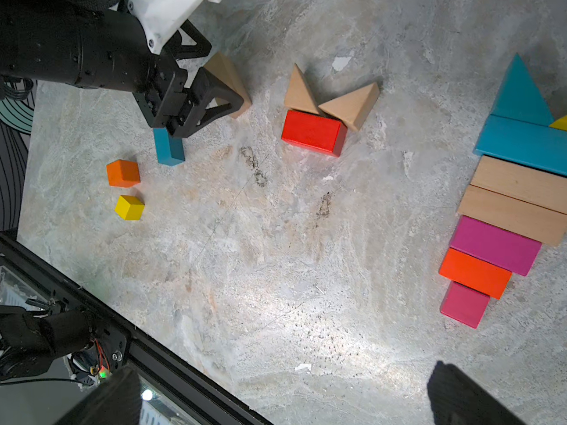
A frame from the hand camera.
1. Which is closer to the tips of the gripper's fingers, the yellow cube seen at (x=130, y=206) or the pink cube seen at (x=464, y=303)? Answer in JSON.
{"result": "pink cube"}
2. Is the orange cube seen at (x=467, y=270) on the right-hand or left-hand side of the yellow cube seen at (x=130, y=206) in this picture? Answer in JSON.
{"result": "right"}
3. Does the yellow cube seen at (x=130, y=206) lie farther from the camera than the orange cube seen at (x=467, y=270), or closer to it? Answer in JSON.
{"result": "farther"}
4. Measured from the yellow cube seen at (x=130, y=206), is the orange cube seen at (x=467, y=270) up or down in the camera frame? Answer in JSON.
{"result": "down"}
